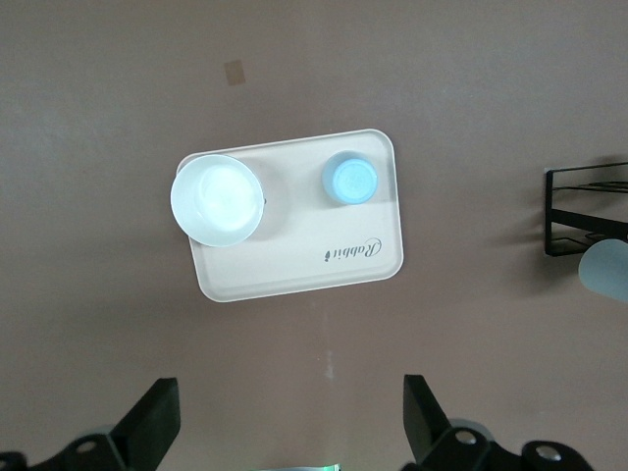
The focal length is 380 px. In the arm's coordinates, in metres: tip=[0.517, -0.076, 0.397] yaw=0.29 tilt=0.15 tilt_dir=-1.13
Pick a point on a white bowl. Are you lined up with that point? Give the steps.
White bowl: pixel (217, 199)
Where the gripper would land: (303, 217)
Offset right in the picture ≈ -0.119 m
Offset up in the picture ≈ 0.032 m
Picture right, in the arm's axes = (cos(yaw), sin(yaw)) = (cos(0.29), sin(0.29)) = (0.958, 0.286)
Picture up, in the arm's axes = (-sin(yaw), cos(yaw)) = (-0.286, 0.958)
Move = offset right · picture right + offset up · picture up = -0.119 · (0.958, 0.286) + 0.032 · (-0.286, 0.958) = (-0.123, -0.003) m
Goal = tip + move = (0.517, -0.076) + (-0.123, -0.003) = (0.394, -0.079) m
Distance to move = √((-0.123)² + (-0.003)²) = 0.123 m
Lined up (within 0.02 m)? 0.123 ≥ 0.02, so no
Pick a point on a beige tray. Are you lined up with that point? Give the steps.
Beige tray: pixel (294, 280)
Where the gripper would land: (303, 217)
Offset right in the picture ≈ -0.016 m
Offset up in the picture ≈ -0.094 m
Picture right, in the arm's axes = (cos(yaw), sin(yaw)) = (cos(0.29), sin(0.29)) = (0.958, 0.286)
Picture up, in the arm's axes = (-sin(yaw), cos(yaw)) = (-0.286, 0.958)
Move = offset right · picture right + offset up · picture up = -0.016 · (0.958, 0.286) + (-0.094) · (-0.286, 0.958) = (0.012, -0.095) m
Goal = tip + move = (0.517, -0.076) + (0.012, -0.095) = (0.529, -0.171) m
Distance to move = √(0.012² + (-0.095)²) = 0.096 m
Lined up (within 0.02 m)? 0.096 ≥ 0.02, so no
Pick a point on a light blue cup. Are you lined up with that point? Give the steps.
Light blue cup: pixel (350, 180)
Where the gripper would land: (303, 217)
Offset right in the picture ≈ 0.060 m
Offset up in the picture ≈ 0.060 m
Picture right, in the arm's axes = (cos(yaw), sin(yaw)) = (cos(0.29), sin(0.29)) = (0.958, 0.286)
Picture up, in the arm's axes = (-sin(yaw), cos(yaw)) = (-0.286, 0.958)
Move = offset right · picture right + offset up · picture up = 0.060 · (0.958, 0.286) + 0.060 · (-0.286, 0.958) = (0.040, 0.075) m
Goal = tip + move = (0.517, -0.076) + (0.040, 0.075) = (0.557, -0.001) m
Distance to move = √(0.040² + 0.075²) = 0.085 m
Lined up (within 0.02 m)? 0.085 ≥ 0.02, so no
